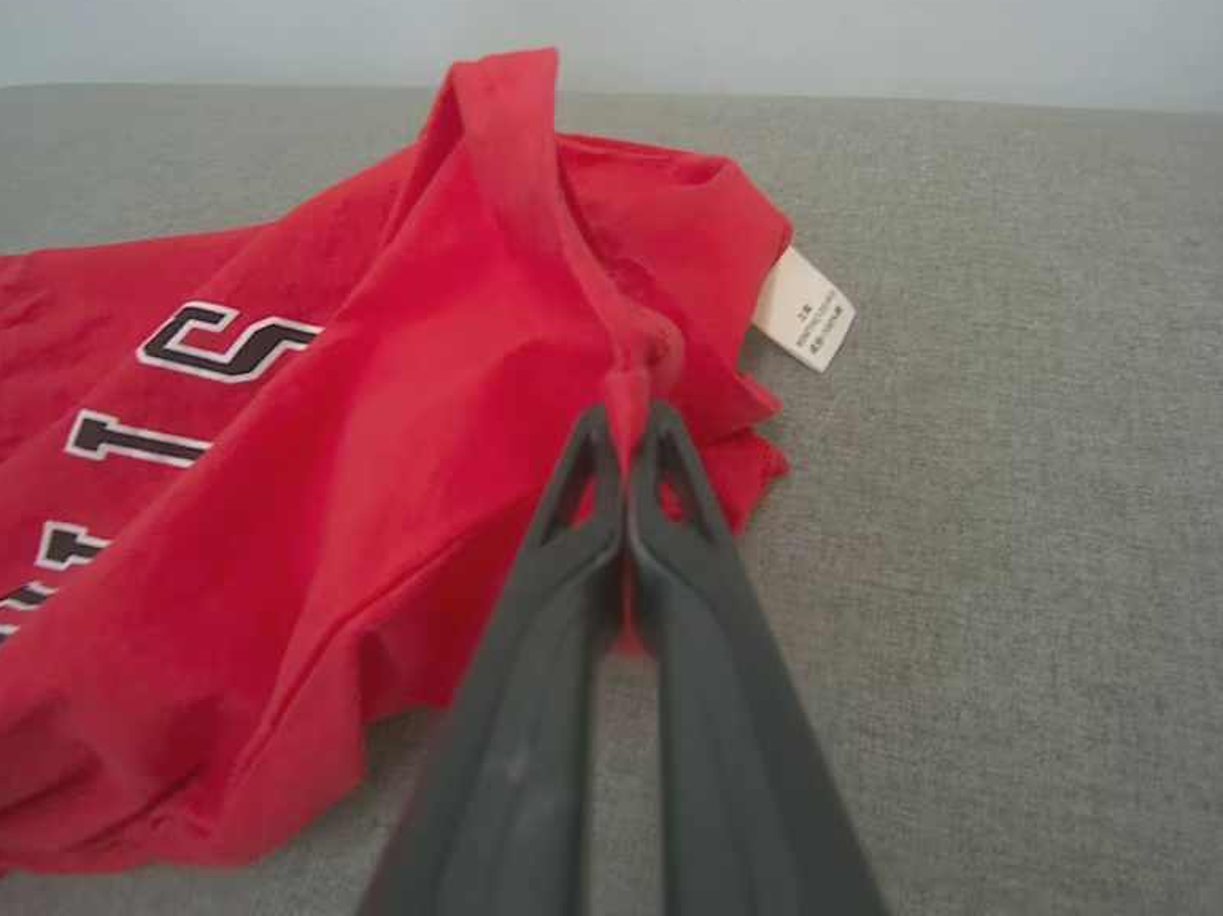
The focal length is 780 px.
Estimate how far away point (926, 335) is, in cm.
22.9
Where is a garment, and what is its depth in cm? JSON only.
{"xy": [307, 488], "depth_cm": 17.1}
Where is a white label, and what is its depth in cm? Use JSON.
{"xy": [804, 311], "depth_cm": 22.6}
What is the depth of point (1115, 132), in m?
0.307
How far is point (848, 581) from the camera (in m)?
0.181
